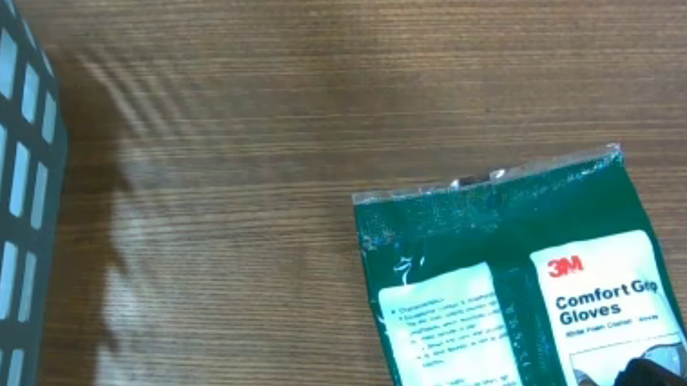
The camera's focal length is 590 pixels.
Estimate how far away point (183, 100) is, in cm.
30.2
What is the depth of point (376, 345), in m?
0.268
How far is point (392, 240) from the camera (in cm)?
27.1
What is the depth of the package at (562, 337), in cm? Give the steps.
Real size ≈ 12.9 cm
Edges: (390, 370), (679, 315)
Size in pixels = √((679 − 390)² + (370 − 315)²) = 294 px
Depth = focal length × real size ÷ size in pixels = 590 × 12.9 ÷ 294 = 25.9 cm
